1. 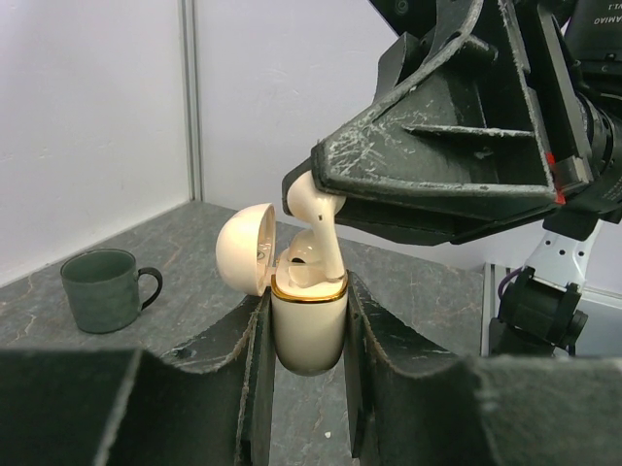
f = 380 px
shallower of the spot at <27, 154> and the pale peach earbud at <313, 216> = The pale peach earbud at <313, 216>.
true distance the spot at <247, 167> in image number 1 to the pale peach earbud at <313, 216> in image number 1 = 853 mm.
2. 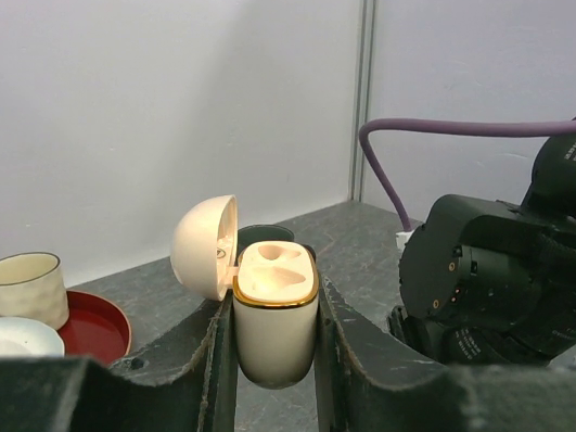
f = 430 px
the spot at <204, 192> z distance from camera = 812 mm.
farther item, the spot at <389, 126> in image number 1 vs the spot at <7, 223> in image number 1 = The spot at <7, 223> in image number 1.
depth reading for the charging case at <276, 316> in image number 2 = 102 mm.
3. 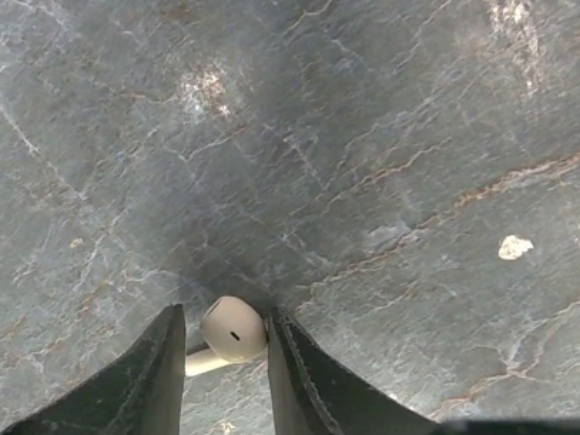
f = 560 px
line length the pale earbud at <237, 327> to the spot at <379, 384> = 44 mm.
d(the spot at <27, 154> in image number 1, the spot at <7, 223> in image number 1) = 116 mm.
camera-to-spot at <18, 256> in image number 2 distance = 550 mm.
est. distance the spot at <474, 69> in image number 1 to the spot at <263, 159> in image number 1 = 789 mm.
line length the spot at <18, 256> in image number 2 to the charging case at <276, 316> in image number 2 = 570 mm.
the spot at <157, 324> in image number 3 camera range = 126 mm.
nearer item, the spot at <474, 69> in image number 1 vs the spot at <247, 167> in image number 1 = The spot at <474, 69> in image number 1.
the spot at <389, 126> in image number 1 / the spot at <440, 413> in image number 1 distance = 91 mm.
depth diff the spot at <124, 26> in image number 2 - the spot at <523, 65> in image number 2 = -106 mm.
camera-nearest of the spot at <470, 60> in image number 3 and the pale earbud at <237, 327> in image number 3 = The spot at <470, 60> in image number 3.
